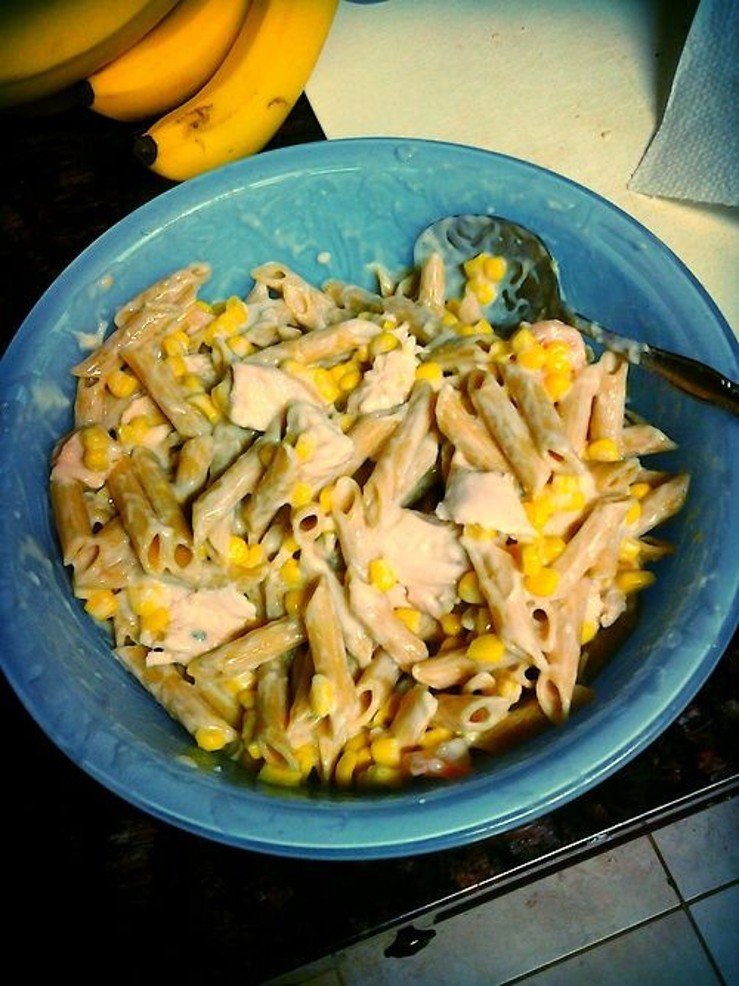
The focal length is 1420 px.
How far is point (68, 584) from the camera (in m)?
0.461
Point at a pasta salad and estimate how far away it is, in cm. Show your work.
Location: (356, 516)
Edge pixels: (50, 476), (658, 556)
Apparent span = √((658 - 50)² + (556 - 476)²) = 613 px
Physical span ≈ 19.8 cm
Depth = focal length · physical span / apparent span = 1420 · 19.8 / 613 = 45.9 cm
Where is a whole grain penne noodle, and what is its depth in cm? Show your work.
Location: (330, 657)
Edge pixels: (318, 580), (345, 736)
Apparent span = √((345 - 318)² + (736 - 580)²) = 158 px
Physical span ≈ 4.9 cm
Depth = focal length · physical span / apparent span = 1420 · 4.9 / 158 = 44.0 cm
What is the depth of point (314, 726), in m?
0.437
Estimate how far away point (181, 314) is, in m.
0.505
